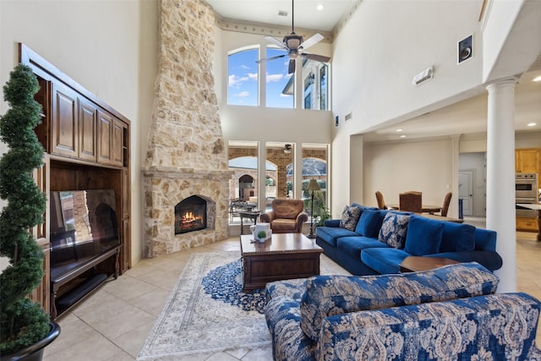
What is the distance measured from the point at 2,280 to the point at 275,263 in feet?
7.96

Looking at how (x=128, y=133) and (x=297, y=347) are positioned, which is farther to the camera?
(x=128, y=133)

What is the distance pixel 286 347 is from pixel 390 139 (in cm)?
720

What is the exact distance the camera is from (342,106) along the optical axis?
629 cm

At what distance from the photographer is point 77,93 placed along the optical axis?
2504 millimetres

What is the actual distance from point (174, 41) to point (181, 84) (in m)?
0.82

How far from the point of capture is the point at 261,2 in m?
5.68

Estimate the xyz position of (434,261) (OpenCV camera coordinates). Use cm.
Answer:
(161, 80, 240)

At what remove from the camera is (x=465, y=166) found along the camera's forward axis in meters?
9.70

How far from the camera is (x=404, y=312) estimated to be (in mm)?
948

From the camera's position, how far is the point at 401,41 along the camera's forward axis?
4094 mm

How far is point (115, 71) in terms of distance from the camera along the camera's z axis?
3.51 meters

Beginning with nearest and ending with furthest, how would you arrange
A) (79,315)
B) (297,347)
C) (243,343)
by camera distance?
1. (297,347)
2. (243,343)
3. (79,315)

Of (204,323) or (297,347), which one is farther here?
(204,323)

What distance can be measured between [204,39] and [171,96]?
1.77 meters

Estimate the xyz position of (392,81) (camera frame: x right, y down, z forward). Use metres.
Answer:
(2.13, -1.73, 4.28)

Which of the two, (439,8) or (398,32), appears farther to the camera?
(398,32)

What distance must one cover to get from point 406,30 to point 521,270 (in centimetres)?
415

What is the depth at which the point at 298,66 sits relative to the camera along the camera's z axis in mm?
6762

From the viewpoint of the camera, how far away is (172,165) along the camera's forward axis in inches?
184

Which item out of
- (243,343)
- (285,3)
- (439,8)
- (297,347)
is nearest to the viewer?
(297,347)

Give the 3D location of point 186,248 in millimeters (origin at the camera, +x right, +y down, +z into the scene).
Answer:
(-1689, 1375, 4922)

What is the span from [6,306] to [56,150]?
1433mm
